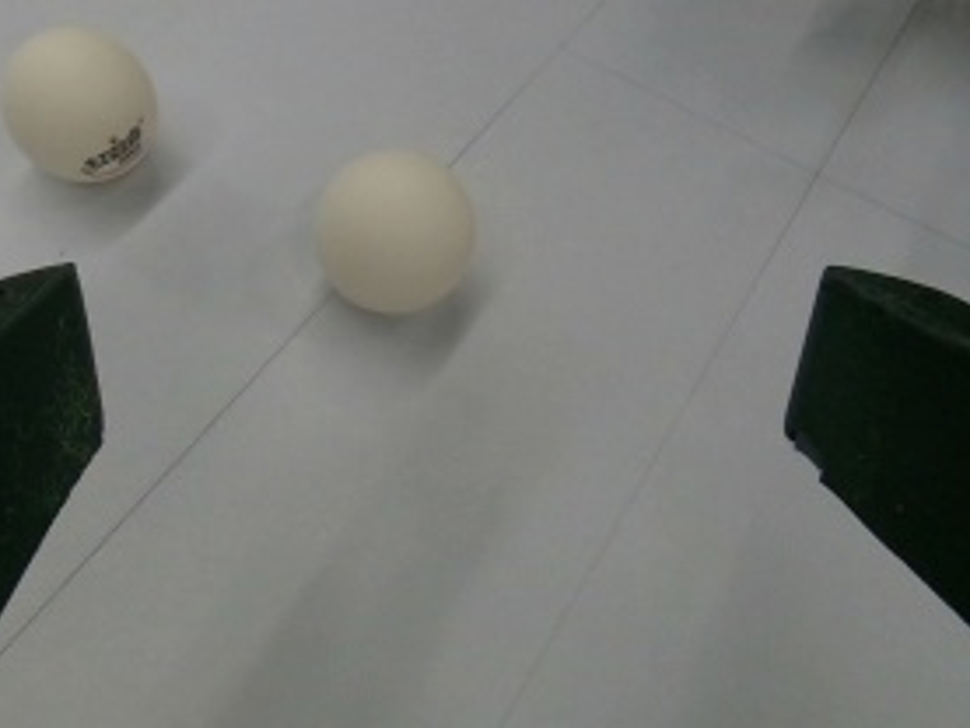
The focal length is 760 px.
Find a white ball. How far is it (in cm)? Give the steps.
Location: (78, 85)
Edges: (78, 29), (78, 180)
Size in the image = 180 - 29 = 151 px
True size: about 3.8 cm
Distance from the camera = focal length * true size / size in the image = 760 * 3.8 / 151 = 19.1 cm
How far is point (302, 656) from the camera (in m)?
0.157
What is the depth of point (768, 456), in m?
0.186
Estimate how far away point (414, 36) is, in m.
0.258
